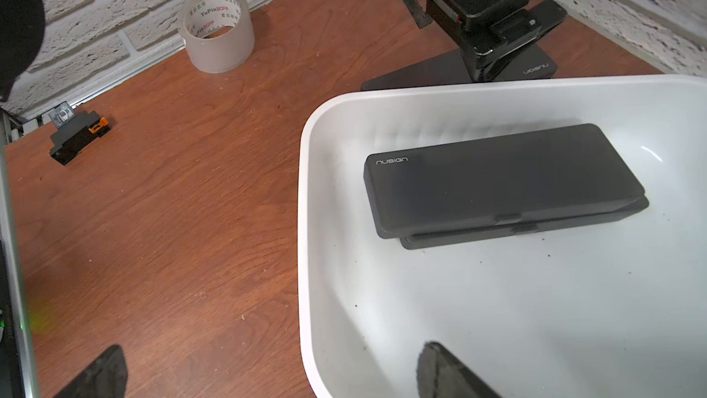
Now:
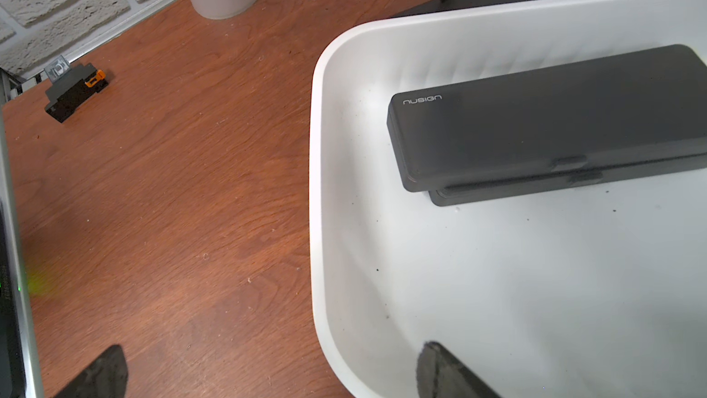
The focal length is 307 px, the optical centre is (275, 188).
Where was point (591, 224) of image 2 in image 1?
[531, 266]
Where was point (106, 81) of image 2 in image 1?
[108, 127]
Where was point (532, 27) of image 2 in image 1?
[479, 103]
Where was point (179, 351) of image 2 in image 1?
[178, 385]
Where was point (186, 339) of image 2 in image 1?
[185, 373]
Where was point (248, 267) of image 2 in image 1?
[242, 305]
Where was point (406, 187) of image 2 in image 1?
[380, 235]
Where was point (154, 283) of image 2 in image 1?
[155, 320]
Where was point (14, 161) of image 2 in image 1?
[16, 202]
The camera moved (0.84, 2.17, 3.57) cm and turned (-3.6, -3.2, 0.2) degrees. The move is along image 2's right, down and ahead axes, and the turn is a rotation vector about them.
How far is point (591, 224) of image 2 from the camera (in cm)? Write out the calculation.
Match in image 1: (531, 266)
Lens distortion: small
Without the rotation = (531, 266) rotated by (3.6, 3.2, -0.2) degrees = (558, 248)
Parallax in x = 558 - 591 = -33 px
Pixels from centre = 558 - 275 = 283 px
Depth = (focal length * move right - pixels from centre * move ahead) / parallax = (307 * 0.84 - 283 * 3.57) / (-33) = (257.88 - 1010.31) / (-33) = -752.43 / (-33) = 22.8 cm
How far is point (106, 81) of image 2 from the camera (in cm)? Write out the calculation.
Match in image 1: (108, 127)
Lens distortion: small, but non-square pixels can throw off triangulation
Depth ≈ 37.7 cm
